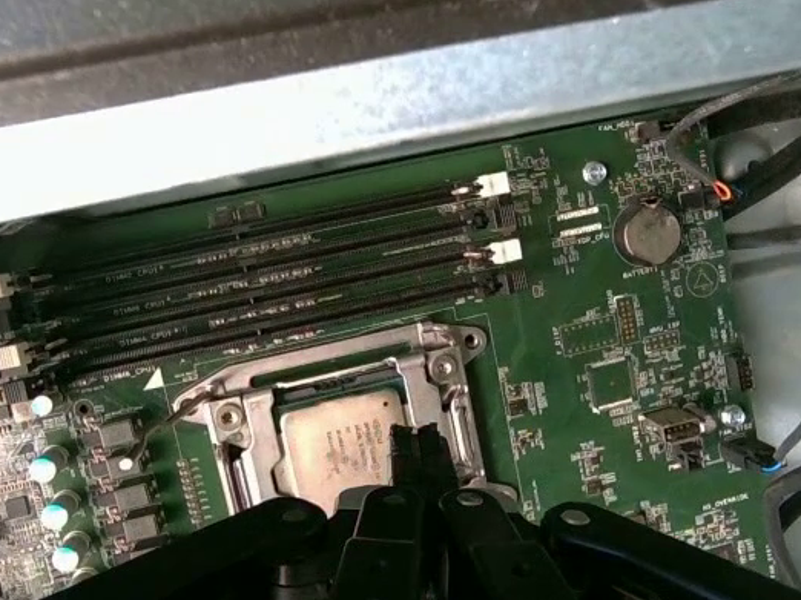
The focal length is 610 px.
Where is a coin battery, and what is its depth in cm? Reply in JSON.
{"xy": [648, 232], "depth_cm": 20.5}
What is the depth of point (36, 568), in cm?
19.4
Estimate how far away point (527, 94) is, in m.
0.050
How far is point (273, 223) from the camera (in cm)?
19.5
